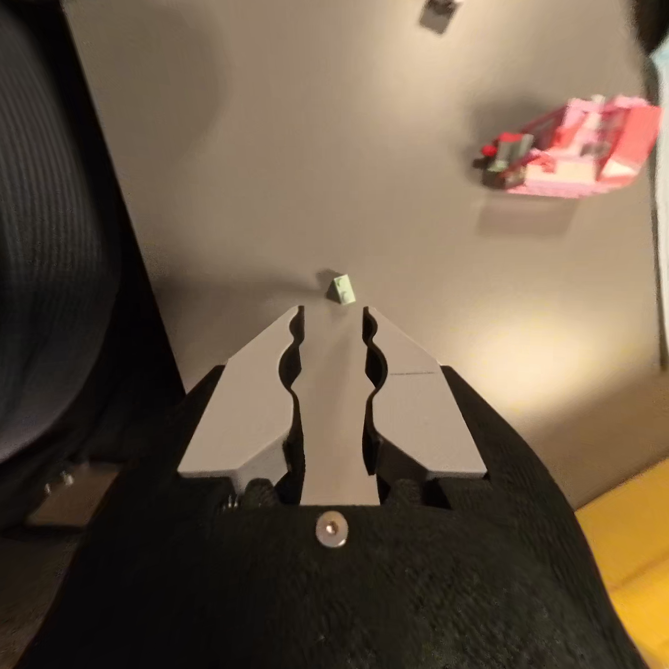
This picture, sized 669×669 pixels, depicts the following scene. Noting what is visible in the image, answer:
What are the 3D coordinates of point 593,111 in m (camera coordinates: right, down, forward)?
(0.127, -0.109, 0.137)

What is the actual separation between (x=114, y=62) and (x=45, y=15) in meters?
0.078

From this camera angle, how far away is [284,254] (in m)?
0.164

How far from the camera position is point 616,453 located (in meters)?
0.203

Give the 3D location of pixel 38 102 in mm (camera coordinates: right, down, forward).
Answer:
(-168, -131, 159)

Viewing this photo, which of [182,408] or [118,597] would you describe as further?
[182,408]

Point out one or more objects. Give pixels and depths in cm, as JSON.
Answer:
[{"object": "small pale green brick", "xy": [344, 289], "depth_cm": 16.5}, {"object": "grey table", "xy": [253, 145], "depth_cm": 15.4}]

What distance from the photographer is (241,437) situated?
0.233 ft

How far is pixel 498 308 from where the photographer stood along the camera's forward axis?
0.181 metres

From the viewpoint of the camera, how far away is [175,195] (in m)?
0.155

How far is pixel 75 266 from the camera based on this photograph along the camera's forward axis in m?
0.176

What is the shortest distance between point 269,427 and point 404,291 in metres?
0.128

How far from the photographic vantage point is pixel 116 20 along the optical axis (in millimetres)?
140

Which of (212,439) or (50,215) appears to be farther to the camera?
(50,215)

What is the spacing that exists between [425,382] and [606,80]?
8.82 inches

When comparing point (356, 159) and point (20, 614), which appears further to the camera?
point (20, 614)

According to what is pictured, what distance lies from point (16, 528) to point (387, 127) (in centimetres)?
42.8

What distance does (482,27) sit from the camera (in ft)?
0.509
